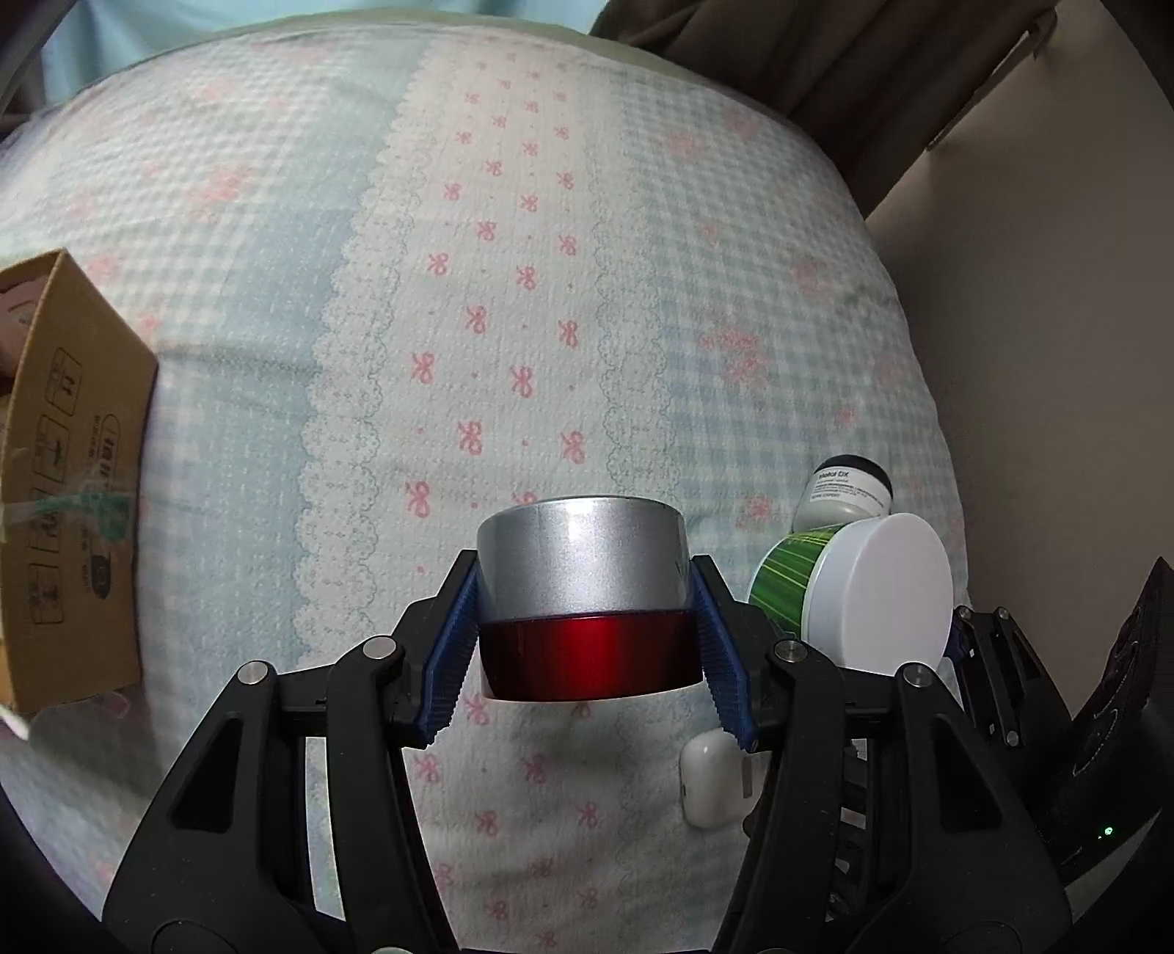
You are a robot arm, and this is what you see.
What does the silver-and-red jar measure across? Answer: about 1.9 inches
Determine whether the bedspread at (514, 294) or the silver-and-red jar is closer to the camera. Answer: the silver-and-red jar
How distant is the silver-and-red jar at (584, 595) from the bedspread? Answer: about 7.1 inches
